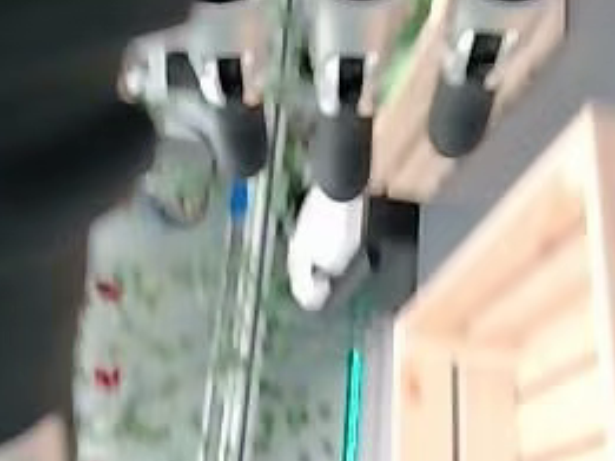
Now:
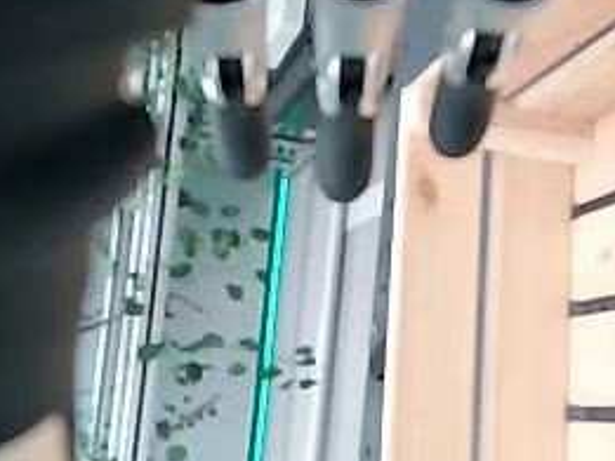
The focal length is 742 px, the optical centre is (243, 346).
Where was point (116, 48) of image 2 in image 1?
on the gripper
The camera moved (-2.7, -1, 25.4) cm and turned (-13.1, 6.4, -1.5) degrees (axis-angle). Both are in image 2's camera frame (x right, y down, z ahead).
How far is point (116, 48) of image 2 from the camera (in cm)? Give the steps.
Same point in image 1: it moves with the camera, so can't triangulate
Estimated depth ≈ 5.8 cm
